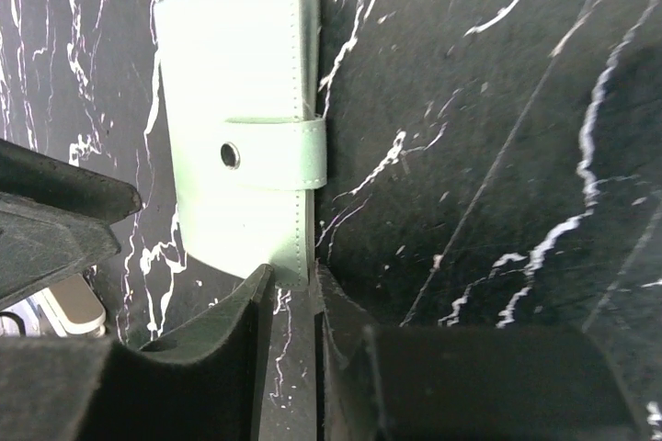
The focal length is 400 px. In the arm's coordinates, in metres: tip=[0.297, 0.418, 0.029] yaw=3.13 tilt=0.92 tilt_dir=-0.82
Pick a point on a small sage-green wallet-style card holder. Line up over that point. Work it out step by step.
Small sage-green wallet-style card holder: at (237, 45)
Going straight down, the gripper lands at: (291, 270)
Gap right in the image ≈ -0.013 m
Gap up in the image ≈ 0.079 m
Image right, in the arm's axes = (cos(yaw), sin(yaw)) = (cos(3.13), sin(3.13)) = (-1.000, 0.012)
Image up, in the arm's axes = (-sin(yaw), cos(yaw)) = (-0.012, -1.000)
Move = gap right × image right + gap up × image up = -0.013 × (-1.000, 0.012) + 0.079 × (-0.012, -1.000) = (0.012, -0.079) m
Goal = tip + move = (0.297, 0.418) + (0.012, -0.079) = (0.309, 0.339) m
Length of the move = √(0.012² + (-0.079)²) = 0.080 m
Already lined up (within 0.02 m)? 0.080 ≥ 0.02, so no
